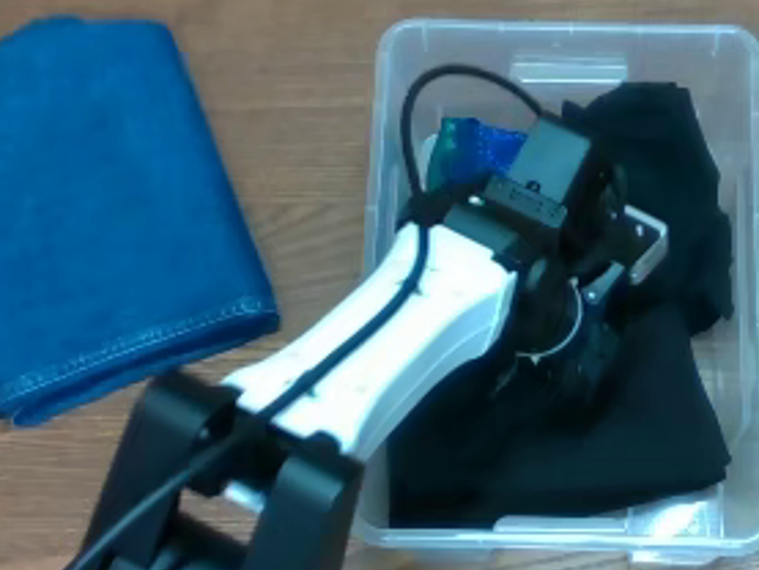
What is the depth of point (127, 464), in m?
0.490
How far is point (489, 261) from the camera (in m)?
0.621
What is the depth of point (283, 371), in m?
0.519
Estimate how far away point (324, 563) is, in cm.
49.5
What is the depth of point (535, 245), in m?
0.644
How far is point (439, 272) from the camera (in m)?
0.603
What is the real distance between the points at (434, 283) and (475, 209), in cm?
7.5
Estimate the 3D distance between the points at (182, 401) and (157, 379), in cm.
1.4
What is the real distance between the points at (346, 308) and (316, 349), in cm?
3.7
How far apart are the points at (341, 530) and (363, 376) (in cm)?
7.1
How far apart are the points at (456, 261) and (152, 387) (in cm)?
17.7
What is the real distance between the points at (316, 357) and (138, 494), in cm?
9.2
